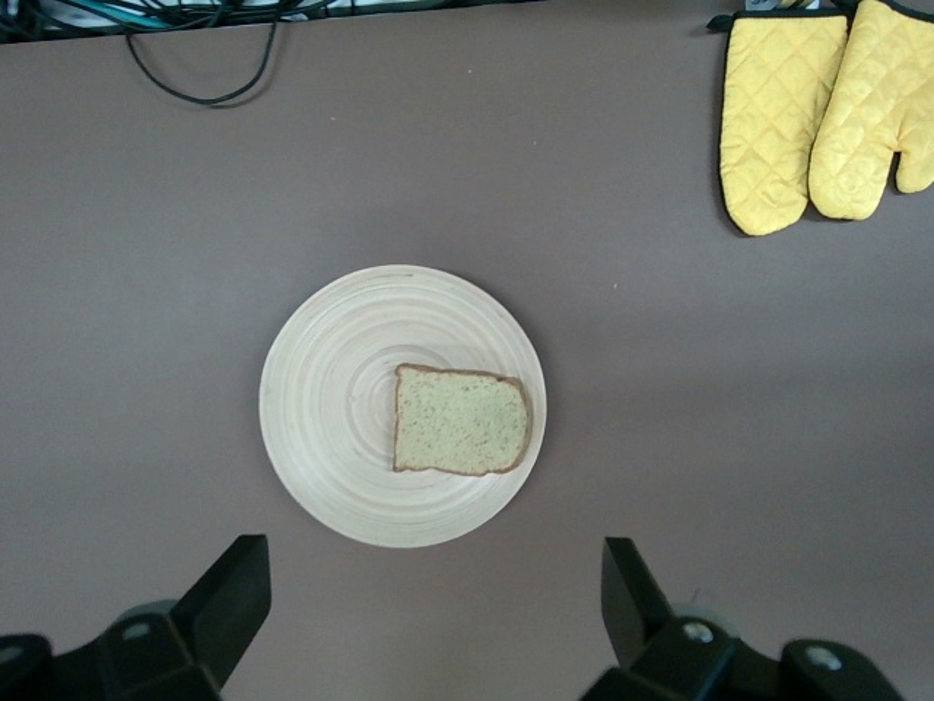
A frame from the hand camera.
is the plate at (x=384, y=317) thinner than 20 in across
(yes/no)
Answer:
Yes
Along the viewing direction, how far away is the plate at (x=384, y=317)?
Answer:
59.9 cm
